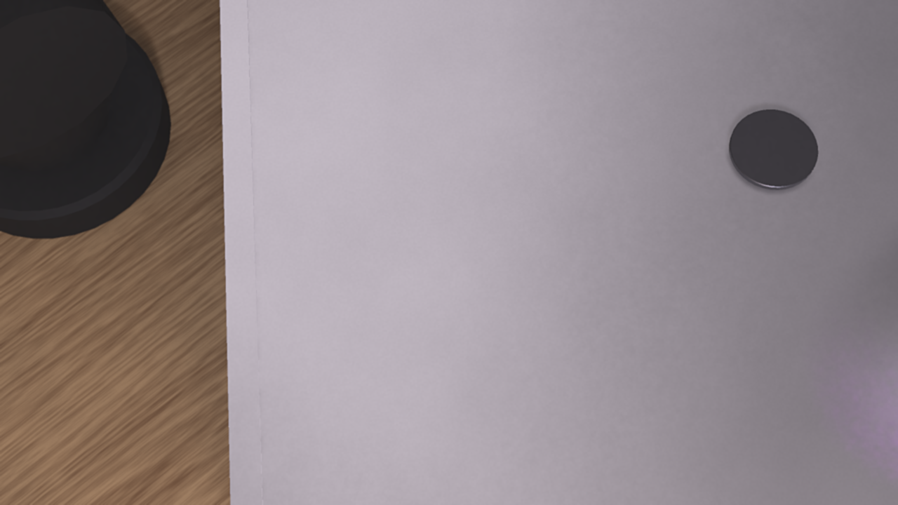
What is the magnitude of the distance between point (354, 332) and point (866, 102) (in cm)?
16.3

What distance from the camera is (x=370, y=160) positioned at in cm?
39.3

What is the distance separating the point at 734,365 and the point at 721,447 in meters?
0.02

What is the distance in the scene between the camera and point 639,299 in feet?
1.23

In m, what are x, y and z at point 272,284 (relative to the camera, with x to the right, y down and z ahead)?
(-0.049, 0.009, 0.379)

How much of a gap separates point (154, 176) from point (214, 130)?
4.8 centimetres

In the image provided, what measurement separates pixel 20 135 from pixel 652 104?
0.43m

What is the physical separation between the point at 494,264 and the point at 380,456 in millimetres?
63

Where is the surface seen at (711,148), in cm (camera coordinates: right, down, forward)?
(7.6, -3.0, 39.3)

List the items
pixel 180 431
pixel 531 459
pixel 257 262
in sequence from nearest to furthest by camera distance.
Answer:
pixel 531 459
pixel 257 262
pixel 180 431

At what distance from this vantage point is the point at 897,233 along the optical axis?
0.38m

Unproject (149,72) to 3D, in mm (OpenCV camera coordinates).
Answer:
(-181, -108, 822)

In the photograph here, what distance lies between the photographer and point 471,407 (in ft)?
1.20

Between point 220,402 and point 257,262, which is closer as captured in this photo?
point 257,262

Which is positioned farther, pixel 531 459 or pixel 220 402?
pixel 220 402

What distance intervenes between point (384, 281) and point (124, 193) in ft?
1.52

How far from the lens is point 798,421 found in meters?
0.36

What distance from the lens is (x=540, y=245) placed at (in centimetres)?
38.2

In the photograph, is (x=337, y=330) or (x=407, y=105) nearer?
(x=337, y=330)

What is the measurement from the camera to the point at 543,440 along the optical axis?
0.36 m

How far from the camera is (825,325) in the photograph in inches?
14.63

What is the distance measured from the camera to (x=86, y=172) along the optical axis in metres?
0.80

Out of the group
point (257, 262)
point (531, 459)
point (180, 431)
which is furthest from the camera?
point (180, 431)
